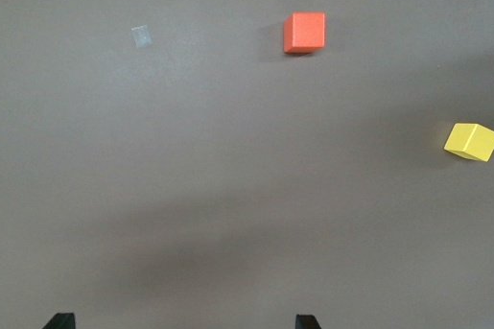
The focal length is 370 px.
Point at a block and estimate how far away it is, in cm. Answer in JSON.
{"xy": [472, 141], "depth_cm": 60.1}
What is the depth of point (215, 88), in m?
0.59
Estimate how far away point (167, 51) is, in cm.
57.6
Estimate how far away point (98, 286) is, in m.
0.64
